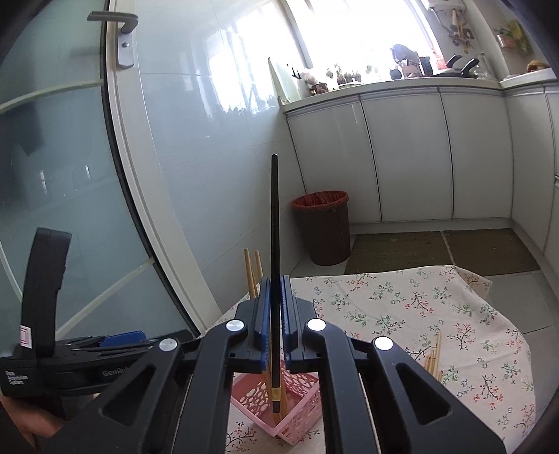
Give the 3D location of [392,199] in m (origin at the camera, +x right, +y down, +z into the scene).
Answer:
(0.582, -0.160, 0.950)

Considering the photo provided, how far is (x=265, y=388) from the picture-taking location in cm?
20.8

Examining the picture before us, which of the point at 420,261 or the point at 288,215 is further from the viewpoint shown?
the point at 288,215

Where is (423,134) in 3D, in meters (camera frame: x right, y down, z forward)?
(0.667, -0.436, 0.732)

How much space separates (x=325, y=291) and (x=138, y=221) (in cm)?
38.4

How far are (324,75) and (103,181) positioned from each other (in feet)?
5.315

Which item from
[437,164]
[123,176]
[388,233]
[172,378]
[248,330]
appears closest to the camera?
[172,378]

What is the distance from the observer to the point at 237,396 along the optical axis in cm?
17.9

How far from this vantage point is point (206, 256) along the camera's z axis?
23.71 inches

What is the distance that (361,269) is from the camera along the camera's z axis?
871 millimetres

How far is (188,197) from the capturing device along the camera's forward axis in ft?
1.812

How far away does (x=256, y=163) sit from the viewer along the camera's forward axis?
812 millimetres

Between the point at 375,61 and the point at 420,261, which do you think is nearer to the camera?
the point at 420,261

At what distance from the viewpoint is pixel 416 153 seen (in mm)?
788

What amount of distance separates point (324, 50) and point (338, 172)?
1.151 metres

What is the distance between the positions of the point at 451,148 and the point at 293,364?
3.582 feet

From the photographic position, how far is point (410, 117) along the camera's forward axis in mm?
726

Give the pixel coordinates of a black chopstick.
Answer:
[274,224]
